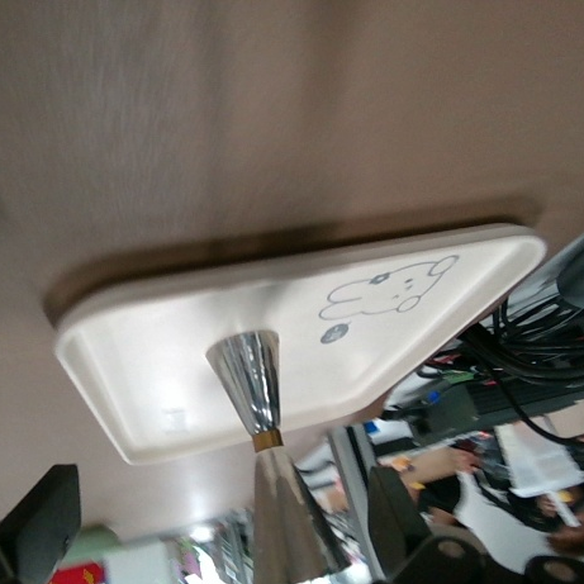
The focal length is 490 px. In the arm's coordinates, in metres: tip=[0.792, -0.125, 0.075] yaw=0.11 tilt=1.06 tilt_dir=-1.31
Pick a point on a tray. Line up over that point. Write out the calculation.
Tray: pixel (150, 368)
Going straight down, the gripper lands at: (177, 299)
Gap right in the picture ≈ -0.025 m
Gap up in the picture ≈ -0.070 m
Picture right, in the arm's axes = (cos(yaw), sin(yaw)) = (cos(0.11), sin(0.11)) = (0.994, 0.110)
Picture up, in the arm's axes = (-sin(yaw), cos(yaw)) = (-0.110, 0.994)
Move = gap right × picture right + gap up × picture up = -0.025 × (0.994, 0.110) + (-0.070) × (-0.110, 0.994) = (-0.017, -0.072) m
New position = tip + move = (0.792, -0.125) + (-0.017, -0.072) = (0.775, -0.197) m
Length of the move = √((-0.017)² + (-0.072)²) = 0.074 m
Lined up before moving (within 0.02 m)? 0.074 ≥ 0.02, so no
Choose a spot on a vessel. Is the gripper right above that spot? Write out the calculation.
Vessel: pixel (251, 380)
Going straight down, the gripper lands at: (177, 299)
Gap right in the picture ≈ 0.024 m
Gap up in the picture ≈ -0.060 m
Picture right, in the arm's axes = (cos(yaw), sin(yaw)) = (cos(0.11), sin(0.11)) = (0.994, 0.110)
Picture up, in the arm's axes = (-sin(yaw), cos(yaw)) = (-0.110, 0.994)
Move = gap right × picture right + gap up × picture up = 0.024 × (0.994, 0.110) + (-0.060) × (-0.110, 0.994) = (0.030, -0.057) m
New position = tip + move = (0.792, -0.125) + (0.030, -0.057) = (0.822, -0.182) m
Length of the move = √(0.030² + (-0.057)²) = 0.064 m
Lined up (within 0.02 m)? 0.064 ≥ 0.02, so no
